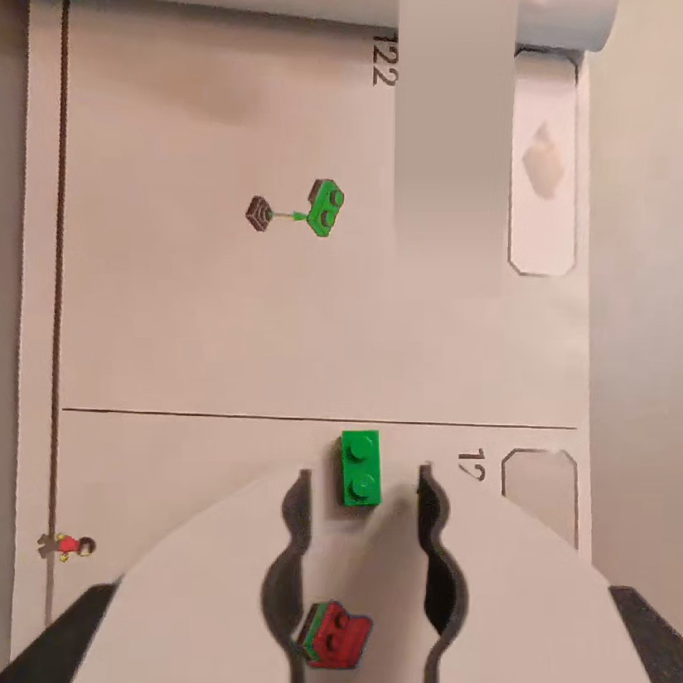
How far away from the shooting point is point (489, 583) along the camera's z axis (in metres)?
0.088

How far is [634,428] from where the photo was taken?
0.155m

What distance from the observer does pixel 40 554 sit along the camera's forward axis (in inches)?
5.29

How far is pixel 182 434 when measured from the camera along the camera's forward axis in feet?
0.477

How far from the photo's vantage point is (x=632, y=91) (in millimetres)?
183

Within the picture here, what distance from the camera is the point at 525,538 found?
0.324 ft

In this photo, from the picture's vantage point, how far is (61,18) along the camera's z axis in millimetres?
172

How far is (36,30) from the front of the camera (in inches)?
6.70

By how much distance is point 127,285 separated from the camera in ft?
0.508
